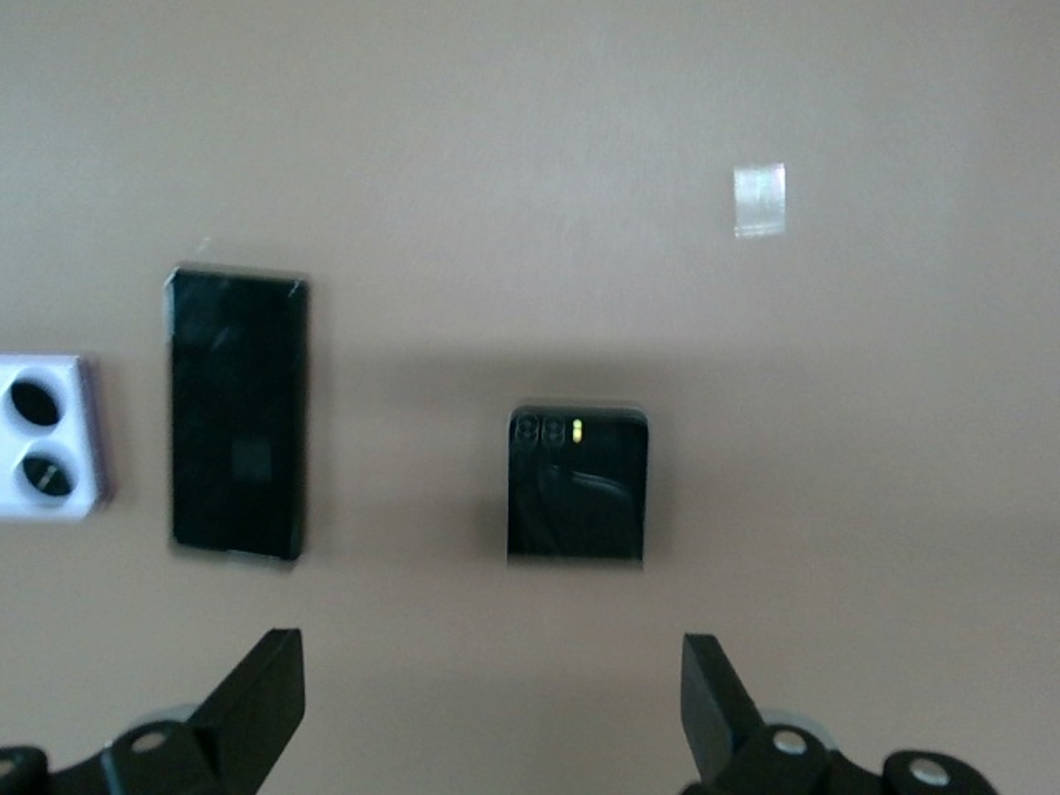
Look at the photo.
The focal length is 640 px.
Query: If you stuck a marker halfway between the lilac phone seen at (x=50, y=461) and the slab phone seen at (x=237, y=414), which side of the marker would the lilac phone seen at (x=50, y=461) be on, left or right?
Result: left
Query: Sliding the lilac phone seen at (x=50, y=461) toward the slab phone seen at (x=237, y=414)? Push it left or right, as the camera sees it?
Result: right
